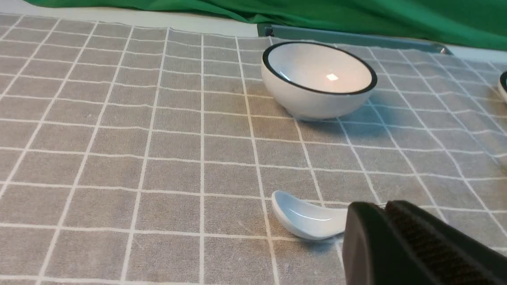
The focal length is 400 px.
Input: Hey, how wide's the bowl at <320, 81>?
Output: about 10.8 cm
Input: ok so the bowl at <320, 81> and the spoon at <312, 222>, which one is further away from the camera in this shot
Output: the bowl
